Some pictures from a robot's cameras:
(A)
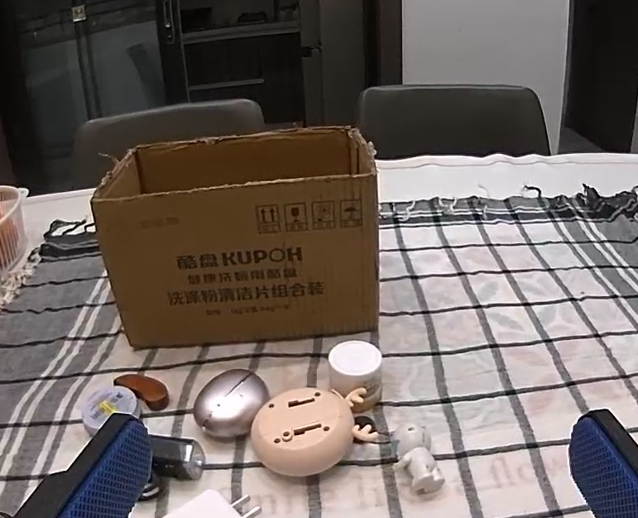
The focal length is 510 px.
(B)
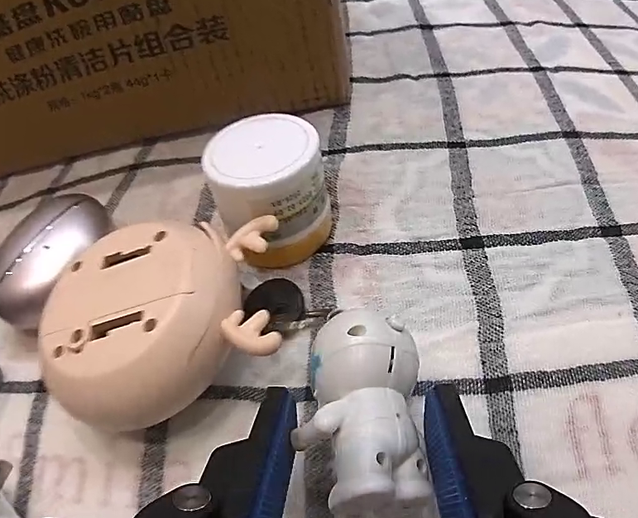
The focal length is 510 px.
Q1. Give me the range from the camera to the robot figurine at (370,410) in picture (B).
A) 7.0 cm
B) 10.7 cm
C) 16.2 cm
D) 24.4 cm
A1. B

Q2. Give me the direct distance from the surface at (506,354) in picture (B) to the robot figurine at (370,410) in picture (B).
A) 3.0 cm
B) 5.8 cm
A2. B

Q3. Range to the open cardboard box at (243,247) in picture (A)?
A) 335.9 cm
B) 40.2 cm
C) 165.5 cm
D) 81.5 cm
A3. B

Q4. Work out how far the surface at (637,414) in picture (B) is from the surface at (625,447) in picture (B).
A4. 1.2 cm

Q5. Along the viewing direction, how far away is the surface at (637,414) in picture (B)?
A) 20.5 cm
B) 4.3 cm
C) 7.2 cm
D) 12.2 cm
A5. D

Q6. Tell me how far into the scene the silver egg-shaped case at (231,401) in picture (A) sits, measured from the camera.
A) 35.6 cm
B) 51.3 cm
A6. A

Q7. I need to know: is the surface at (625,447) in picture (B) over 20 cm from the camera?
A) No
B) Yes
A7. A

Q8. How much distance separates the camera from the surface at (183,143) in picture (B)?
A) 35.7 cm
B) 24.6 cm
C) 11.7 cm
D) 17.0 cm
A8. B

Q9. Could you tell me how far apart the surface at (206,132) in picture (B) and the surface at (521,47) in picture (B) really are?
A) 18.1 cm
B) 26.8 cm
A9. A

